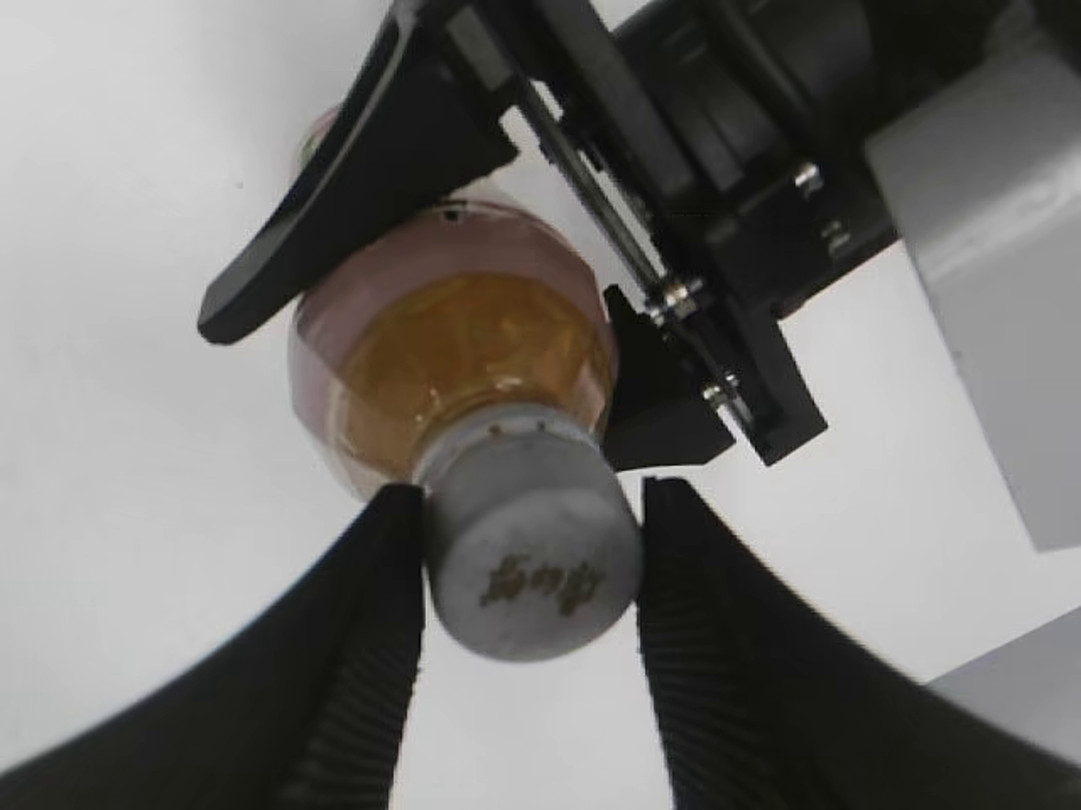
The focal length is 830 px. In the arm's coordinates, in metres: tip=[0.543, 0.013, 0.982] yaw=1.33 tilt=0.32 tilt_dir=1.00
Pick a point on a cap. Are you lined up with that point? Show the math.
Cap: pixel (539, 567)
Spot straight below the gripper: (536, 548)
Error right in the image ~ -0.003 m
Error up in the image ~ 0.008 m (measured in the arm's xy plane; from this camera angle, the point appears below the landing spot)
Image right, in the arm's axes = (cos(yaw), sin(yaw)) = (cos(1.33), sin(1.33)) = (0.238, 0.971)
Image up, in the arm's axes = (-sin(yaw), cos(yaw)) = (-0.971, 0.238)
Move = error right * image right + error up * image up = -0.003 * (0.238, 0.971) + 0.008 * (-0.971, 0.238) = (-0.008, -0.001) m
New position = tip + move = (0.543, 0.013) + (-0.008, -0.001) = (0.535, 0.012) m
Distance to move = sqrt((-0.008)**2 + (-0.001)**2) = 0.008 m
Lined up (within 0.02 m)? 0.008 < 0.02, so yes
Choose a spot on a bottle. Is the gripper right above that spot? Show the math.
Bottle: pixel (458, 363)
Spot straight below the gripper: (536, 548)
Error right in the image ~ -0.004 m
Error up in the image ~ 0.017 m
Image right, in the arm's axes = (cos(yaw), sin(yaw)) = (cos(1.33), sin(1.33)) = (0.238, 0.971)
Image up, in the arm's axes = (-sin(yaw), cos(yaw)) = (-0.971, 0.238)
Move = error right * image right + error up * image up = -0.004 * (0.238, 0.971) + 0.017 * (-0.971, 0.238) = (-0.017, 0.000) m
New position = tip + move = (0.543, 0.013) + (-0.017, 0.000) = (0.526, 0.013) m
Distance to move = sqrt((-0.017)**2 + 0.000**2) = 0.017 m
Lined up (within 0.02 m)? 0.017 < 0.02, so yes
